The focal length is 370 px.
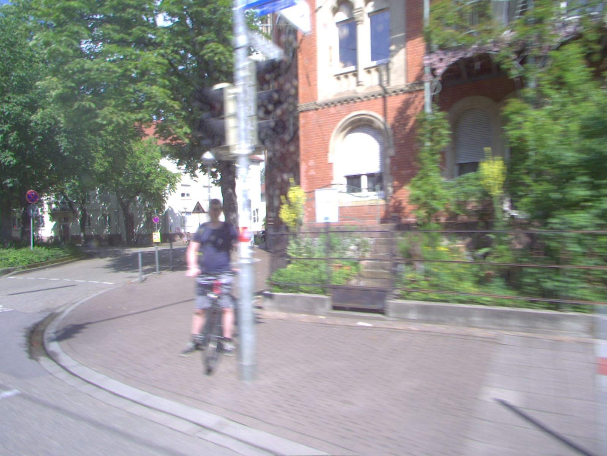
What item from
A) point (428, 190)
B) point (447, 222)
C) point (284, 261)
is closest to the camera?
point (284, 261)

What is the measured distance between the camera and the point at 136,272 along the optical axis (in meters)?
14.0

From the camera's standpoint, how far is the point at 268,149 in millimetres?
3740

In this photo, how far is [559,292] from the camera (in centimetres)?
493

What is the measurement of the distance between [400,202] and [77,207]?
4896 cm

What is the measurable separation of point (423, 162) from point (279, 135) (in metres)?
6.22

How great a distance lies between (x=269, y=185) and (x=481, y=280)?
21176 mm

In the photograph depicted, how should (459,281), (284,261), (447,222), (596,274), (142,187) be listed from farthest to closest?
1. (142,187)
2. (447,222)
3. (284,261)
4. (459,281)
5. (596,274)

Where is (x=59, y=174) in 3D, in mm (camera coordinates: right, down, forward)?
(-16440, -3441, 25818)

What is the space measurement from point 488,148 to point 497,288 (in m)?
6.24

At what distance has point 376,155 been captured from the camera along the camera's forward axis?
38.3ft

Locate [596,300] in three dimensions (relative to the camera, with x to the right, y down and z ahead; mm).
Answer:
(3491, 824, 4305)

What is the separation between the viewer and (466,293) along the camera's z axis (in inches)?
208

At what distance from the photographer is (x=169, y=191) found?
3971 cm

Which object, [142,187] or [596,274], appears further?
[142,187]

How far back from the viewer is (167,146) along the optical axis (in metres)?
10.3

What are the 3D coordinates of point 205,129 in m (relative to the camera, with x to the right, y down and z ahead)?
(-0.92, -0.90, 3.58)

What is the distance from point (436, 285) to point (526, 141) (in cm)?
371

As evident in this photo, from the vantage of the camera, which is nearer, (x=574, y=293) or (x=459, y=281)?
(x=574, y=293)

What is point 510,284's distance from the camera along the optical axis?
229 inches

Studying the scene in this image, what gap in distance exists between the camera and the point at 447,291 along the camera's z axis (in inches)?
200

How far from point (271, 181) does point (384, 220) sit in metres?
15.7
